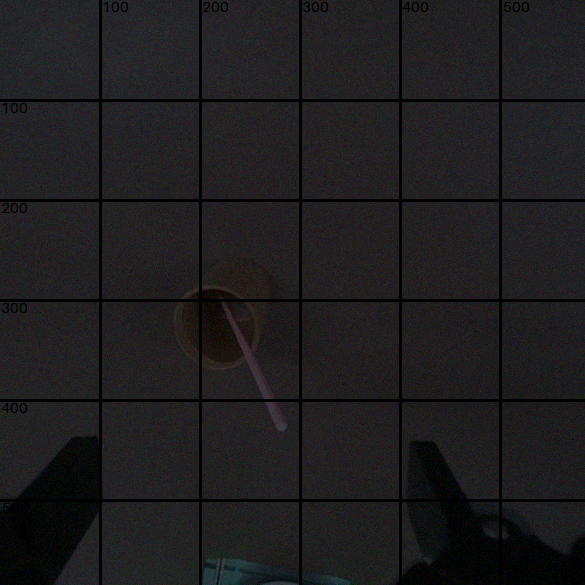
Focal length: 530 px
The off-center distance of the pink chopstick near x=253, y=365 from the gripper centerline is 2 centimeters to the left.
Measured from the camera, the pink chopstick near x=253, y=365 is 46 centimeters away.
